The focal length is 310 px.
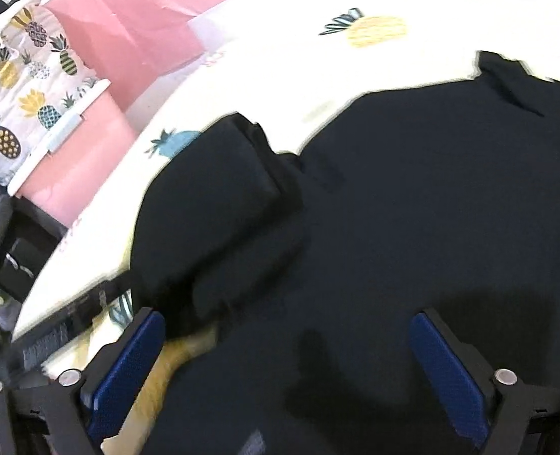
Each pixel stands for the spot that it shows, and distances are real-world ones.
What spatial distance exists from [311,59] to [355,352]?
45.9 centimetres

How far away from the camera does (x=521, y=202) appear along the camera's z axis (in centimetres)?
17.3

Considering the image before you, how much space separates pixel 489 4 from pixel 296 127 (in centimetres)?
45.0

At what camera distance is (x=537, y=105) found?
211mm

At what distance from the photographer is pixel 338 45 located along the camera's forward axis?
45.6 cm

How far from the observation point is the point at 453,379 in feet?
0.242

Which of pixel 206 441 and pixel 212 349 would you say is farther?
pixel 212 349

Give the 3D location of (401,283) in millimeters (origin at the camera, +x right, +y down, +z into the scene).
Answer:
(76, 35, 183)

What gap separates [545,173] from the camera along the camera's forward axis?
17.6 cm

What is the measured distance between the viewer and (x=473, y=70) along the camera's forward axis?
1.048 ft

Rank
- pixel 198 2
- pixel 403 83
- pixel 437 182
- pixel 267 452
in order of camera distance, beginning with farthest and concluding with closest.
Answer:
pixel 198 2 → pixel 403 83 → pixel 437 182 → pixel 267 452

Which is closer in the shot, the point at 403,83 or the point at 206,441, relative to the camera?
the point at 206,441

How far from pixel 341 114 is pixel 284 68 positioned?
24.4 centimetres

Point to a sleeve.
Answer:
[222,210]

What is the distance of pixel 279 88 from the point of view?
1.477ft

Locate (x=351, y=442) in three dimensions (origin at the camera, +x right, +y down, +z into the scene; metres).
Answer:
(0.041, 0.127, 0.148)

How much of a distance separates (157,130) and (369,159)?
0.433m

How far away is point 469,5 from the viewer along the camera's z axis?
37.7 cm
